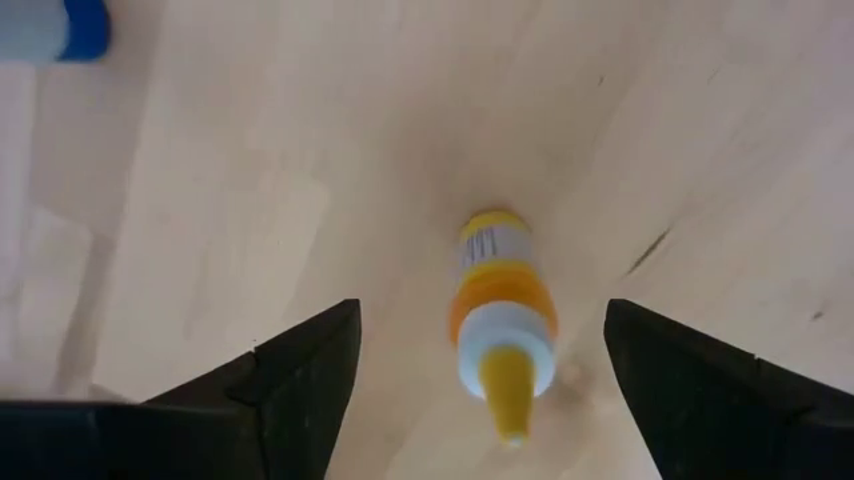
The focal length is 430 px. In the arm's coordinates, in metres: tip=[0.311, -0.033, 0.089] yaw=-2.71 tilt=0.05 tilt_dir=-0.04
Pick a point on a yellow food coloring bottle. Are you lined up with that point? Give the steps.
Yellow food coloring bottle: pixel (498, 314)
Where the gripper would land: (465, 245)
Error right in the picture ≈ 0.009 m
Error up in the picture ≈ -0.005 m
Picture right, in the arm's axes = (cos(yaw), sin(yaw)) = (cos(-2.71), sin(-2.71)) = (-0.908, -0.418)
Picture up, in the arm's axes = (-sin(yaw), cos(yaw)) = (0.418, -0.908)
Move = error right × picture right + error up × picture up = 0.009 × (-0.908, -0.418) + (-0.005) × (0.418, -0.908) = (-0.010, 0.001) m
New position = tip + move = (0.311, -0.033) + (-0.010, 0.001) = (0.301, -0.032) m
Distance to move = √((-0.010)² + 0.001²) = 0.010 m
Lined up (within 0.02 m)? 0.010 < 0.02, so yes
